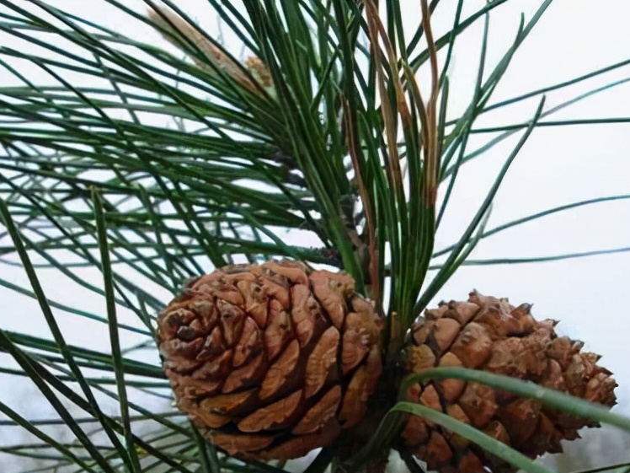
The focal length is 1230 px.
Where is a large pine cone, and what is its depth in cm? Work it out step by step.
Pixel: (271, 357)
Edge pixels: (160, 348), (380, 363)
Apparent span = sqrt((380 - 160)**2 + (363 - 348)**2) = 221 px
True span ~ 5.7 cm
Depth = focal length * true span / apparent span = 1230 * 5.7 / 221 = 31.7 cm
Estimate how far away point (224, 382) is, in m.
0.31
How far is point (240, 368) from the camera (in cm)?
31.2
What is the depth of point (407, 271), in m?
0.34
